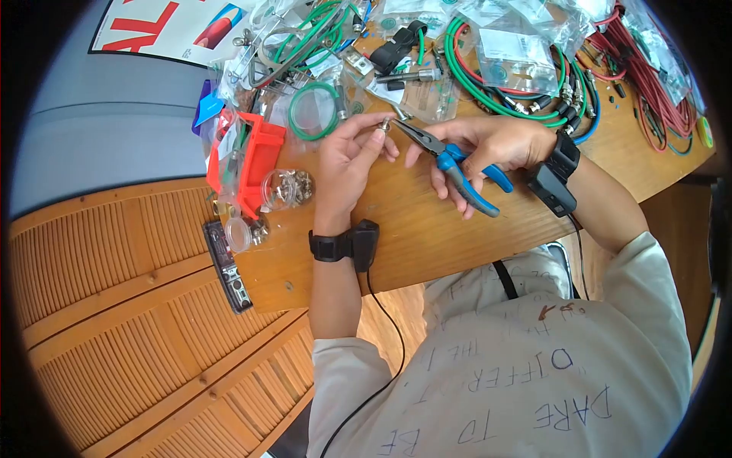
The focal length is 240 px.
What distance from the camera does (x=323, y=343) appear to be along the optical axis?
34.3 cm

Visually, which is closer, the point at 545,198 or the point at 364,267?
the point at 545,198

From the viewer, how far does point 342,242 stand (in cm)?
31.5

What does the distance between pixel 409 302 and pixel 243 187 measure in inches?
41.96

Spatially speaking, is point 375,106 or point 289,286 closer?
point 375,106

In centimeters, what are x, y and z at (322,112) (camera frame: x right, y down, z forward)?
(-7.6, -19.9, 33.0)

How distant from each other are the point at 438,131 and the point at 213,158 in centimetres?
38.5

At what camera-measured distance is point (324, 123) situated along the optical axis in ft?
1.09

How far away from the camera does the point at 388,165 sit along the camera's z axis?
1.088ft

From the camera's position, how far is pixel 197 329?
25.30 inches

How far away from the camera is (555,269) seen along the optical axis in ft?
1.26

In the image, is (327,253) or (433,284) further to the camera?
(433,284)

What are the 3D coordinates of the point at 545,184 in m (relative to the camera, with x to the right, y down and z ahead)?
(0.180, -0.055, 0.187)

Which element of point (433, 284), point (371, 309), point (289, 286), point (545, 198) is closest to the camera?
point (545, 198)

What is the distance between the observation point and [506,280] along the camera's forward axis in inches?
14.90

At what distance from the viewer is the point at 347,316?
1.152 ft

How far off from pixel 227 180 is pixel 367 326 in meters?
1.15

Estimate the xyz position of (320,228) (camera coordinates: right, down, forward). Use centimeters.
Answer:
(-6.2, -1.2, 29.1)

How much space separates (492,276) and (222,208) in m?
0.59

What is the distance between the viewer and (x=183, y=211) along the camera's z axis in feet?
2.40

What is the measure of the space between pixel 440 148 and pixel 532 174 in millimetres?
106

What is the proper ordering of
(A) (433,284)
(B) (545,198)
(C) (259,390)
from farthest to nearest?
1. (C) (259,390)
2. (A) (433,284)
3. (B) (545,198)

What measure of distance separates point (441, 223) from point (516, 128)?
6.45 inches
